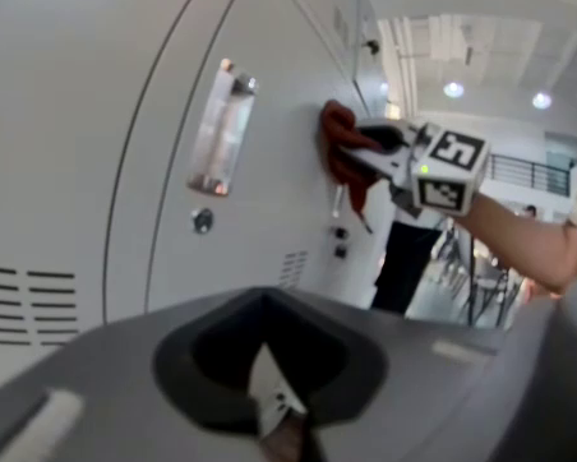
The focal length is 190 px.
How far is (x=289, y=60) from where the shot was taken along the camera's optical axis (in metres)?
0.16

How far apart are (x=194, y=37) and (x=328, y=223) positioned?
0.34 meters

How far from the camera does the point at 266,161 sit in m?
0.18

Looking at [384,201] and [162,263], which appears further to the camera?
[384,201]

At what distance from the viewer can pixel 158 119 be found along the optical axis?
0.09 m

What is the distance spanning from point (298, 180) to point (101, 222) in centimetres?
21.0

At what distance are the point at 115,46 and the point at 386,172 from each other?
0.944 ft

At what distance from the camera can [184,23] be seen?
7.1 cm

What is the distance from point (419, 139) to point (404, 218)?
3.411ft

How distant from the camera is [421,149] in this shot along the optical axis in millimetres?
203

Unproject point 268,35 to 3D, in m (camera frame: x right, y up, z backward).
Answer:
(-0.013, 0.191, -0.129)

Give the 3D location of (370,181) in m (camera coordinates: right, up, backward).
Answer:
(0.123, 0.069, -0.271)

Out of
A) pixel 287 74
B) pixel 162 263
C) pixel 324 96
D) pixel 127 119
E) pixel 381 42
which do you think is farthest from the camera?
pixel 381 42

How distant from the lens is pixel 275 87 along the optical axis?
16.0 centimetres

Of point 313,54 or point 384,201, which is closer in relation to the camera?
point 313,54

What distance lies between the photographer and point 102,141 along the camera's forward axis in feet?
0.23

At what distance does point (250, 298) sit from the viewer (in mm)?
101
